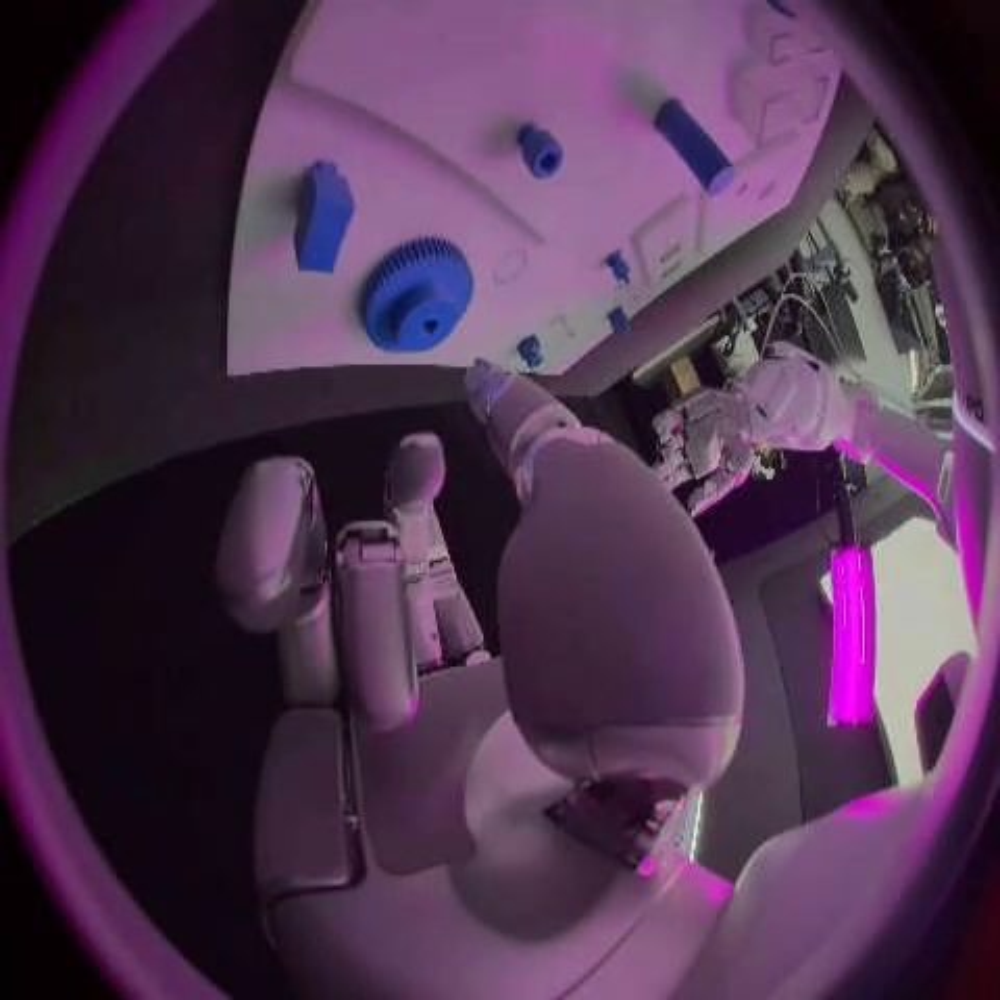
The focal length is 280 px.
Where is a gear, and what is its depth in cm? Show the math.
Position in the image: (417, 292)
Opposite edges: (370, 341), (459, 253)
Size in pixels = √((459 - 370)² + (341 - 253)²) = 125 px
True size ≈ 5.8 cm
Distance from the camera = focal length × true size / size in pixels = 280 × 5.8 / 125 = 13.0 cm
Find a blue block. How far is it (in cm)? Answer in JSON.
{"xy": [321, 217], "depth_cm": 5.6}
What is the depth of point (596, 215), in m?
0.13
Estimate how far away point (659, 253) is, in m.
0.18
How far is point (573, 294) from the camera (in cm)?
21.5
